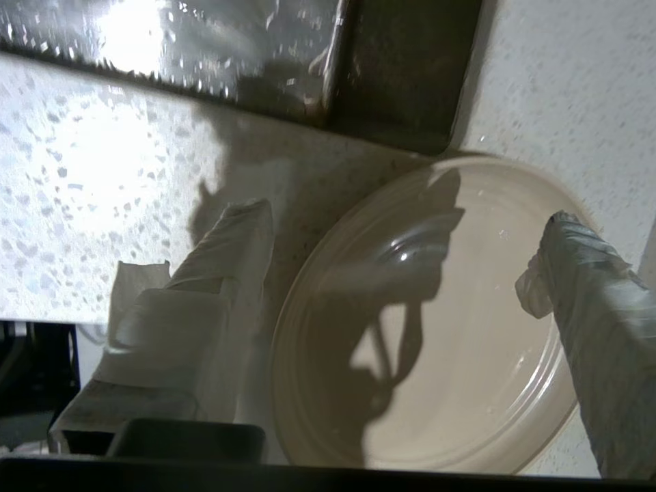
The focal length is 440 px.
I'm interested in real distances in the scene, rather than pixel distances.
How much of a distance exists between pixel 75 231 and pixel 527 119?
0.704 ft

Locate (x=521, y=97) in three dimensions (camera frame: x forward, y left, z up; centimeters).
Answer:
(21.6, -9.8, 7.5)

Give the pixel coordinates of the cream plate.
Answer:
[472, 355]

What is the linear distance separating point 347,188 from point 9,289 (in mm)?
143

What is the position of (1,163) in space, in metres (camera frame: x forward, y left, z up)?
(0.173, 0.120, 0.030)

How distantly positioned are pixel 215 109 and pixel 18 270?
0.099 meters

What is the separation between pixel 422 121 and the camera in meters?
0.210

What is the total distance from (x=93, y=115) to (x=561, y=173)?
0.225 m

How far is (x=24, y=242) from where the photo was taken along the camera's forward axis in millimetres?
181

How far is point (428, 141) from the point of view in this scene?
0.213 meters

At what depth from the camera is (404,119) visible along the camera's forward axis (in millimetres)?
209

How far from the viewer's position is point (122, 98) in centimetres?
17.9

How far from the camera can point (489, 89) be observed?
0.695 ft

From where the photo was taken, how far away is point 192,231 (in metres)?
0.197

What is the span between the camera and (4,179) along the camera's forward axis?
175 millimetres
